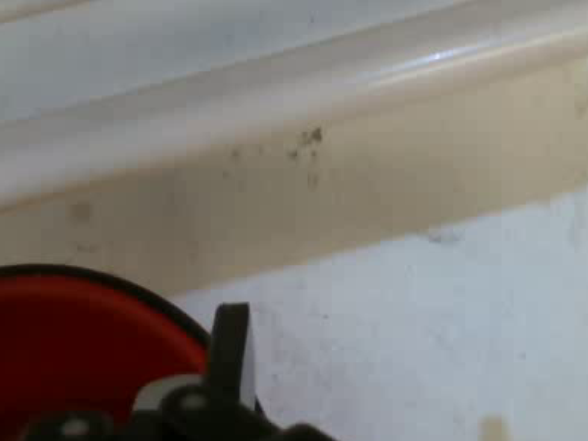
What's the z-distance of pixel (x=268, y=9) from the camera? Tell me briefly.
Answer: Estimated at 0.362 m.
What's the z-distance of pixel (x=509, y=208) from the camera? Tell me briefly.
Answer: Estimated at 0.353 m.
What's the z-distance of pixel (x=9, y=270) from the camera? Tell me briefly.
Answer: Estimated at 0.290 m.
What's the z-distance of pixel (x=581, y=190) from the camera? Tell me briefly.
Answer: Estimated at 0.352 m.
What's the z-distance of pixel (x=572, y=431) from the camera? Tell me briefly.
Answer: Estimated at 0.346 m.
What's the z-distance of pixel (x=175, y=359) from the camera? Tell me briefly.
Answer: Estimated at 0.300 m.
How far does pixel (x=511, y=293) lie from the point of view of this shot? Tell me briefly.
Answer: 0.351 m or so.
